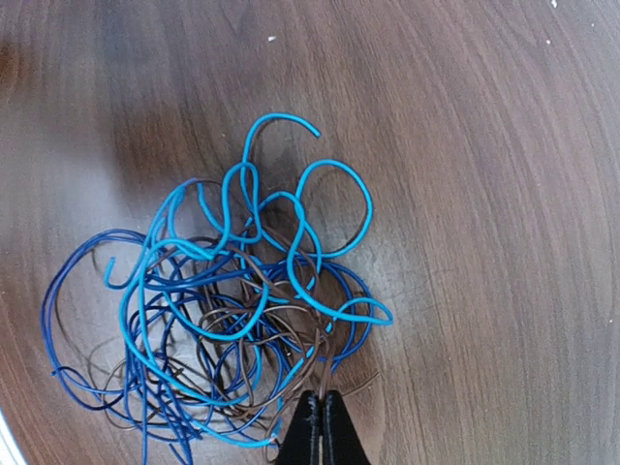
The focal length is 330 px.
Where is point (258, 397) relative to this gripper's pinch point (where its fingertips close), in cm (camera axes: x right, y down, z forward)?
(-3.1, 3.3, 6.3)

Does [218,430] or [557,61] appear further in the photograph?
[557,61]

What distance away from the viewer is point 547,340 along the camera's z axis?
0.162m

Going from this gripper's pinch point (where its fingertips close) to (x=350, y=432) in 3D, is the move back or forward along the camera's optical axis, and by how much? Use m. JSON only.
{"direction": "back", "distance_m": 0.024}

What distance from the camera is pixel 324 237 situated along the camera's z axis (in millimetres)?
161

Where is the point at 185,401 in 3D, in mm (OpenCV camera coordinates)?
(-67, 89, 146)

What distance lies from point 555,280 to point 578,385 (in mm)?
86

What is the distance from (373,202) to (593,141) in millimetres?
177

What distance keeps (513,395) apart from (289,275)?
0.158 m

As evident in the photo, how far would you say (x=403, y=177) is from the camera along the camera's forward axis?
16.4 centimetres

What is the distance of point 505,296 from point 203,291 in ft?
0.536

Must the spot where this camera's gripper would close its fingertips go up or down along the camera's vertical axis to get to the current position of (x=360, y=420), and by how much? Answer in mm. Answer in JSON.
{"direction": "down", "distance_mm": 48}

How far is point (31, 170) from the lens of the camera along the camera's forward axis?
0.157 meters

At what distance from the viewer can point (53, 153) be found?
158mm

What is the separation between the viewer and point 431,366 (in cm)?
15.9

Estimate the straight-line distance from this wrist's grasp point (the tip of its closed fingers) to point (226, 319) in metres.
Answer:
0.077

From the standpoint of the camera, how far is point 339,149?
6.44 inches

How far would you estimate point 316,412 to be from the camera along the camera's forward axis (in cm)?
7.8

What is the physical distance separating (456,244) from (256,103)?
0.425 feet

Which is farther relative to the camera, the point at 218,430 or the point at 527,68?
the point at 527,68

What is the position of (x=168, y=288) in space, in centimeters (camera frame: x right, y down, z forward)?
(-6.5, 2.6, 13.5)

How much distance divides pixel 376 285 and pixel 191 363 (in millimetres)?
105

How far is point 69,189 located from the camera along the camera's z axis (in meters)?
0.157

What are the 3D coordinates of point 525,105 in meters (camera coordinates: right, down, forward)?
(0.134, -0.080, 0.169)
